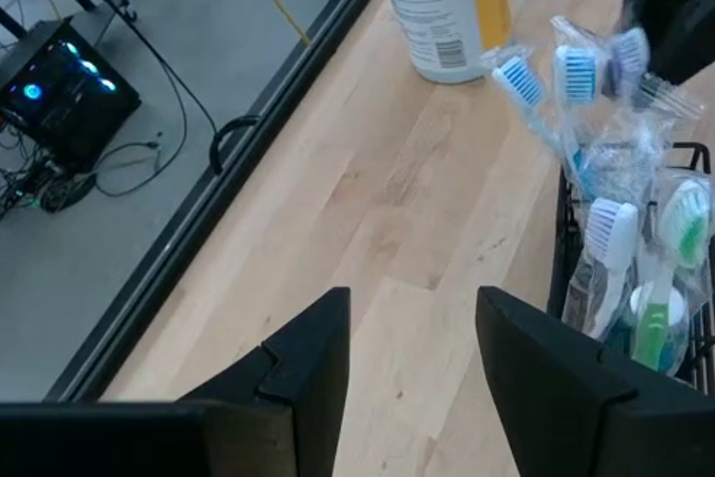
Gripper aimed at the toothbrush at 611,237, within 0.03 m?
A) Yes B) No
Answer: B) No
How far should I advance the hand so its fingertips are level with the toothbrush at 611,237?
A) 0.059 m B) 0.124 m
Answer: A) 0.059 m
